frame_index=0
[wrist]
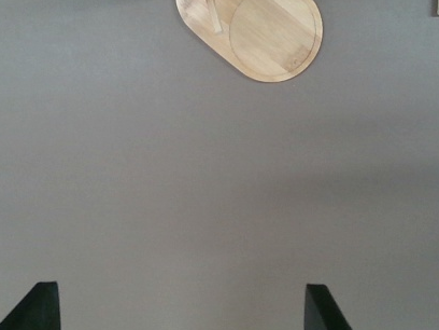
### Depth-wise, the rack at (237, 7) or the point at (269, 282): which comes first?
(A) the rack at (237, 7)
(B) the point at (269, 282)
(A) the rack at (237, 7)

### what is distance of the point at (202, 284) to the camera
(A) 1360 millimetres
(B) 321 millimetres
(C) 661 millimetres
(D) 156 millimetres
(C) 661 millimetres

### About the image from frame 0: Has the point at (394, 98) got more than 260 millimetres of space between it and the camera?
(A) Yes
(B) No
(A) Yes

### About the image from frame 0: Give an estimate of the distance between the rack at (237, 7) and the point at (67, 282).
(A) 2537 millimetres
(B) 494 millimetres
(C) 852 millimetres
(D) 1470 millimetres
(B) 494 millimetres

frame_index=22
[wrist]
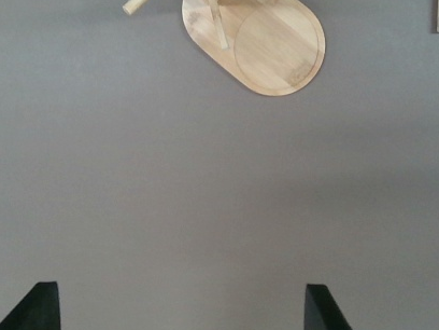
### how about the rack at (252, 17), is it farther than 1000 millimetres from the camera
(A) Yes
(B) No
(B) No

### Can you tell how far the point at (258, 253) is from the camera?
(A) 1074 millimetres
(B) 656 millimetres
(B) 656 millimetres

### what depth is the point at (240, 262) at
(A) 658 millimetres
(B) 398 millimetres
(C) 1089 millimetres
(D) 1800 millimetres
(A) 658 millimetres

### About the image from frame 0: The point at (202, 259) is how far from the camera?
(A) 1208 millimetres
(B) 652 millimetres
(B) 652 millimetres

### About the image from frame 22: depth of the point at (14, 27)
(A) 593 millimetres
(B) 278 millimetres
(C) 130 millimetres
(A) 593 millimetres

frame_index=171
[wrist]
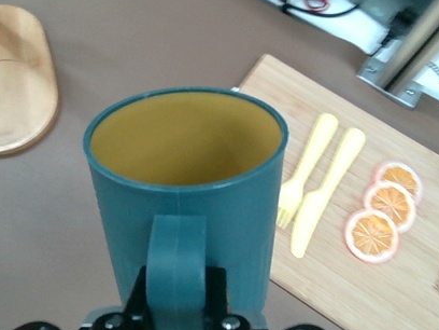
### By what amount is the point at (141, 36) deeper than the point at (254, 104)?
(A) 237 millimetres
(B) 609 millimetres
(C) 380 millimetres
(C) 380 millimetres

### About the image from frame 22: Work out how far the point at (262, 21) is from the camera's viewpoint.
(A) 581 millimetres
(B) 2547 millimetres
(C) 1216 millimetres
(A) 581 millimetres

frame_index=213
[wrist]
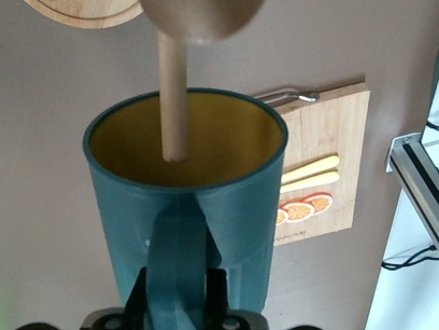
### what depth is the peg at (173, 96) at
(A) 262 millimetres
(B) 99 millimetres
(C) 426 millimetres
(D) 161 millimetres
(D) 161 millimetres

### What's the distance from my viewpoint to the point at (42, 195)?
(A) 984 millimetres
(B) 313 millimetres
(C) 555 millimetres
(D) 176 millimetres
(C) 555 millimetres

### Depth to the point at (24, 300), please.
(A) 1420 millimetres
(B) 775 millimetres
(B) 775 millimetres

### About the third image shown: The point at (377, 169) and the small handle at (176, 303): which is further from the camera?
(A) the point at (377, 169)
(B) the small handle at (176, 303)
(A) the point at (377, 169)

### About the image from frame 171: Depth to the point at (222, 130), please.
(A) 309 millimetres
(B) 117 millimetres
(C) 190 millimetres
(C) 190 millimetres

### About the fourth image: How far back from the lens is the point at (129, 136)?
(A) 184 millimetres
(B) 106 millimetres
(A) 184 millimetres

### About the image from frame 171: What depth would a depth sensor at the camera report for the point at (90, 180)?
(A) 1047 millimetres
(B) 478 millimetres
(B) 478 millimetres

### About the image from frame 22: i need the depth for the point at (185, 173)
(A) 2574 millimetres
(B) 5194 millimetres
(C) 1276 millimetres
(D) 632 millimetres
(D) 632 millimetres

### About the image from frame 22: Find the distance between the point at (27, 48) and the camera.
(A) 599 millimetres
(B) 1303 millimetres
(A) 599 millimetres

